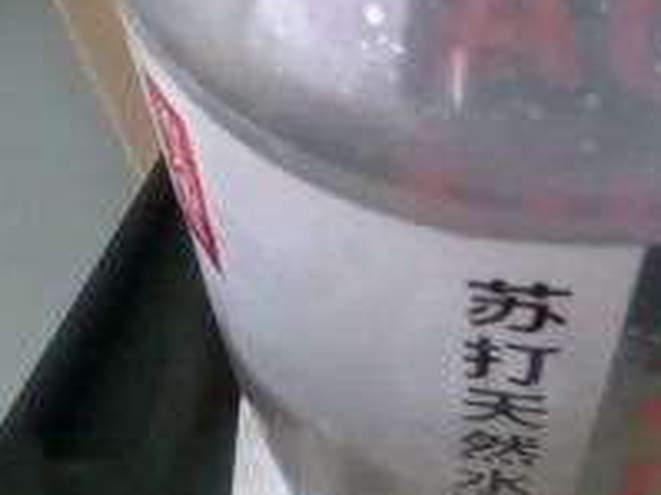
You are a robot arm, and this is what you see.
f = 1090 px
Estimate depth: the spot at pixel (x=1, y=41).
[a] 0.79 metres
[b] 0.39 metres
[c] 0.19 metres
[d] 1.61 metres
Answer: d
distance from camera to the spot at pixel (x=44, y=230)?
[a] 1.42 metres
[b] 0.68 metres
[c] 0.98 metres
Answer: a
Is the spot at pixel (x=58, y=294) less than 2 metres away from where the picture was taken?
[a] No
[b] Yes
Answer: b
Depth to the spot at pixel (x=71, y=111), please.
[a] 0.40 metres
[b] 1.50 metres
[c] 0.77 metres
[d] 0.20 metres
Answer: b
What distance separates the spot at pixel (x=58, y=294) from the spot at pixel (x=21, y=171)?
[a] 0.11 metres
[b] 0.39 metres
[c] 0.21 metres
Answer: c
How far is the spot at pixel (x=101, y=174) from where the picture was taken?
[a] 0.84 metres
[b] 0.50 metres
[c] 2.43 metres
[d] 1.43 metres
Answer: d
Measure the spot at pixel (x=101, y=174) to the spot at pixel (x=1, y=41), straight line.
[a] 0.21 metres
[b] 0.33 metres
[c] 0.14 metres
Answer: b
